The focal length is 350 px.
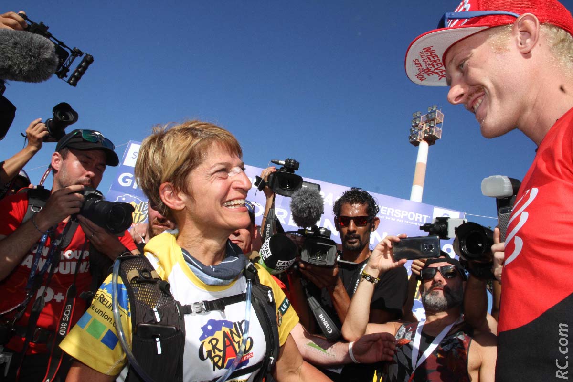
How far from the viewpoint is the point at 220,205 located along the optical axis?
1.68 meters

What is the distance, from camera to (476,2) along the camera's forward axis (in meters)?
1.30

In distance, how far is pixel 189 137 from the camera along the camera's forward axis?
1.73 metres

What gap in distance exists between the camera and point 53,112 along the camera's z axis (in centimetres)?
290

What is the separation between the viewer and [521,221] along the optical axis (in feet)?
3.12

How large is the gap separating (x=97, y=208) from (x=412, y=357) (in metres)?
2.65

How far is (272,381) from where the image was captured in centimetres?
223

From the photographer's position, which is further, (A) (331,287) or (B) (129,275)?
(A) (331,287)

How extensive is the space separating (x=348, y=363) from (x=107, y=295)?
2.08m

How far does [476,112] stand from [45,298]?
2.78m

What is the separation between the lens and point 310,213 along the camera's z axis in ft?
11.0

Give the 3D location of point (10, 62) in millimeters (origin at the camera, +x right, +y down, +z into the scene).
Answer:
(-1368, -638, 1728)

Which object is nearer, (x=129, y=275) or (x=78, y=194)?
(x=129, y=275)

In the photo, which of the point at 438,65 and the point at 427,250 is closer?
the point at 438,65

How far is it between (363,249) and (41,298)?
2.73 metres

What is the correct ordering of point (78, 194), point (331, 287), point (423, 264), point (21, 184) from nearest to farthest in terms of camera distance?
point (78, 194) → point (331, 287) → point (423, 264) → point (21, 184)

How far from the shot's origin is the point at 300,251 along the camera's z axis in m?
2.86

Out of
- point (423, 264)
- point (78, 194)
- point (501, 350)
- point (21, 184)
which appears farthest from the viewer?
point (21, 184)

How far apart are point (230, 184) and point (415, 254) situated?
60.3 inches

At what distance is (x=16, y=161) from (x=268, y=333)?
2.66 metres

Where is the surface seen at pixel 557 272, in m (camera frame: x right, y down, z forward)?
(0.63, 0.19, 0.82)

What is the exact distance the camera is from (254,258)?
2842mm

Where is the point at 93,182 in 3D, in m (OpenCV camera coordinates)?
(-1.63, -0.07, 2.93)
